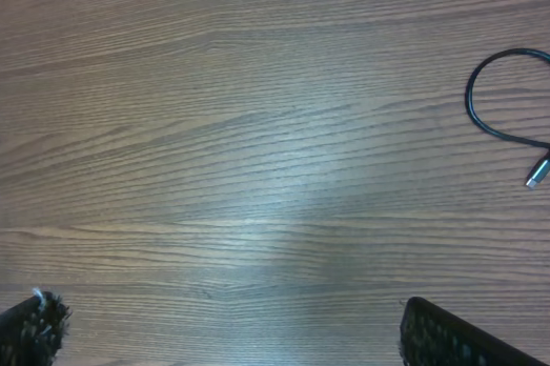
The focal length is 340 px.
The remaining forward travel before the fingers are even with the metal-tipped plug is 9.3 inches.
